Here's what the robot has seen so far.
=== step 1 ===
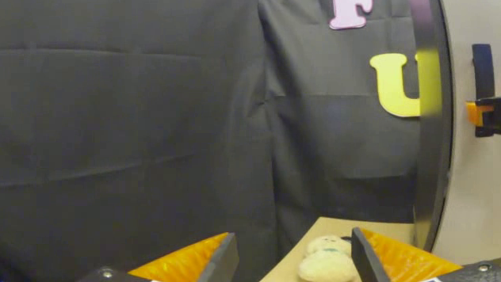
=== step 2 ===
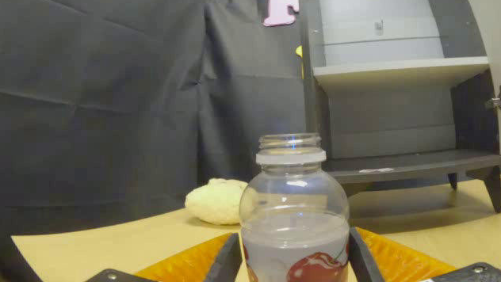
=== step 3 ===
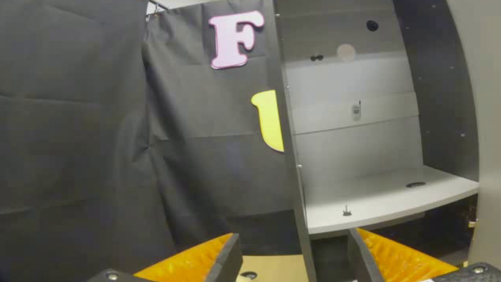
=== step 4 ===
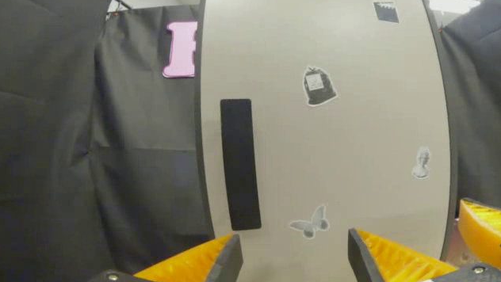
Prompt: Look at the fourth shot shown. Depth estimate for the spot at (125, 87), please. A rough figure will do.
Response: 286 millimetres

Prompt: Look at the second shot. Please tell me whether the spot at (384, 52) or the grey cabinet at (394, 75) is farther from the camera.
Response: the spot at (384, 52)

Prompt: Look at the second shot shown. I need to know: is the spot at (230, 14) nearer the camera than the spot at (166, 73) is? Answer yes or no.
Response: no

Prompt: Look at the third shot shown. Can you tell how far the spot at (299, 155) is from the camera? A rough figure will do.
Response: 197 millimetres

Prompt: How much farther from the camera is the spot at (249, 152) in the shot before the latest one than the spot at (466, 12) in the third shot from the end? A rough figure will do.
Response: 215 millimetres

